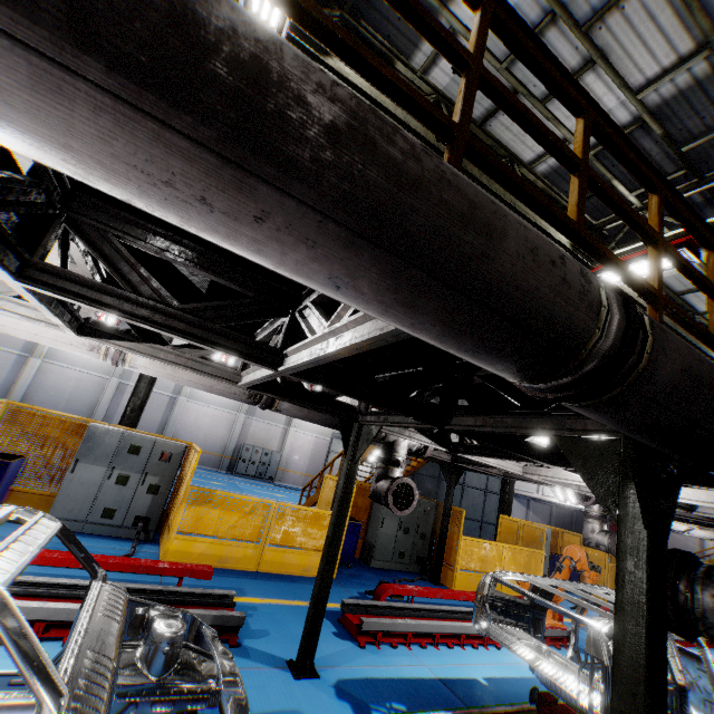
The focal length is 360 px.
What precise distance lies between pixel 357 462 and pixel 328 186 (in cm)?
519

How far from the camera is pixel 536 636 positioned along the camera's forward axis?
5.49m

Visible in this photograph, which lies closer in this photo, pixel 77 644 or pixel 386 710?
pixel 77 644

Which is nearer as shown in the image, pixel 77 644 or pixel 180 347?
pixel 77 644

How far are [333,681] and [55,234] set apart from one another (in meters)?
5.97

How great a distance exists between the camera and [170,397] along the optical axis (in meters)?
23.7

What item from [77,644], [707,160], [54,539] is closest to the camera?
[77,644]

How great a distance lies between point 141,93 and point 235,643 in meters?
6.36

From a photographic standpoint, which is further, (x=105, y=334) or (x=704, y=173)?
(x=704, y=173)

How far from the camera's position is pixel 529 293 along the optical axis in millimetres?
1037

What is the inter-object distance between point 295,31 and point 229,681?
7.38 m

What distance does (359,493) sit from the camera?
11.7m

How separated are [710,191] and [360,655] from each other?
10.2 meters

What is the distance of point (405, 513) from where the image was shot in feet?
18.9

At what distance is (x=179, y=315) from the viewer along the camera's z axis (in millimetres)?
2895

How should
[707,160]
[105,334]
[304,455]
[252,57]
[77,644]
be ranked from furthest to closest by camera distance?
[304,455] > [707,160] > [105,334] > [77,644] > [252,57]

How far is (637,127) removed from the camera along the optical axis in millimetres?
5945

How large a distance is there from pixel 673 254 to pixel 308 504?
47.2ft

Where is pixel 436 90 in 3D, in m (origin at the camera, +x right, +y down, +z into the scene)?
(1.38, -4.61, 6.19)

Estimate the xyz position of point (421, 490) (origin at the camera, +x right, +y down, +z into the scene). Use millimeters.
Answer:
(3723, 7737, 20719)

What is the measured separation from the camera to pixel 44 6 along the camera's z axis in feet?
1.86

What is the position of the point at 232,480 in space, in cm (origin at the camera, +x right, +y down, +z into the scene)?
(-763, 756, 2191)

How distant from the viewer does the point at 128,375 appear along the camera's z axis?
74.8ft
